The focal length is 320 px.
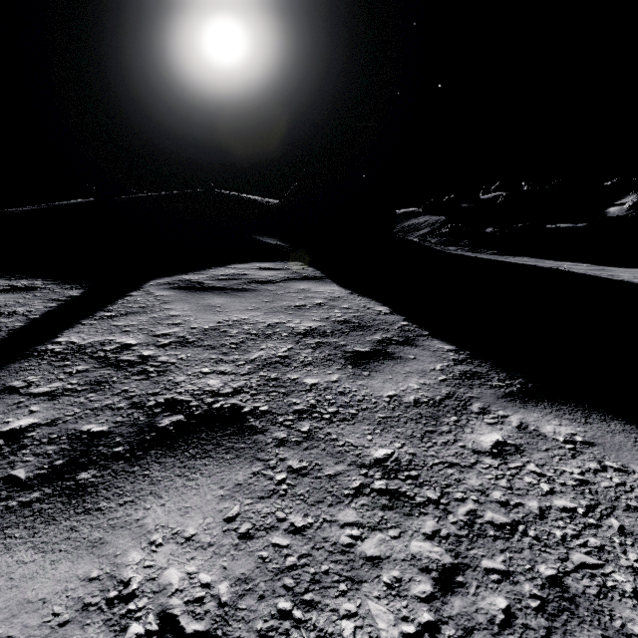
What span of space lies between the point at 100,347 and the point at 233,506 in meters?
1.94

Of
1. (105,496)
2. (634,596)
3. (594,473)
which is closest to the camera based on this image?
(634,596)

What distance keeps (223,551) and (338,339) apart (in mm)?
1915

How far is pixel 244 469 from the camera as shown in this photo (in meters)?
1.37

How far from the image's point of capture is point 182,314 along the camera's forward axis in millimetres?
3291

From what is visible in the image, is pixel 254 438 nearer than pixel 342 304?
Yes

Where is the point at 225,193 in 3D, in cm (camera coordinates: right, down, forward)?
(-444, -597, 1521)

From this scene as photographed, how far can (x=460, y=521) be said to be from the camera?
115cm

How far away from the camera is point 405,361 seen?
7.96ft

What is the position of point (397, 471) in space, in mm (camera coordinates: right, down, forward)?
(338, 657, 1379)

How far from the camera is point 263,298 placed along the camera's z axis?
4004 millimetres

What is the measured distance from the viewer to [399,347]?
2678 mm

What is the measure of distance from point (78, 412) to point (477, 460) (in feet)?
6.62

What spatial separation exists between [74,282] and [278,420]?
440 cm

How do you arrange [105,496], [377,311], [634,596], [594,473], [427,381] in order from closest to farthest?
1. [634,596]
2. [105,496]
3. [594,473]
4. [427,381]
5. [377,311]

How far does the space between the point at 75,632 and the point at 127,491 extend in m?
0.45

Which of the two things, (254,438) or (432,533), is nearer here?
(432,533)

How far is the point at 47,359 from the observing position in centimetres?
225

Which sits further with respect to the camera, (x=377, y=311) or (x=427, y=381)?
(x=377, y=311)

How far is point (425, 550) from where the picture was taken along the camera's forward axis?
1049 millimetres

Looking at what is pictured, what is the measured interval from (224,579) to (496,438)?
4.42ft

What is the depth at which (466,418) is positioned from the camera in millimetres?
1753

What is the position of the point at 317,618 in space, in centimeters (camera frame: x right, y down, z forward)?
(0, 81, 87)
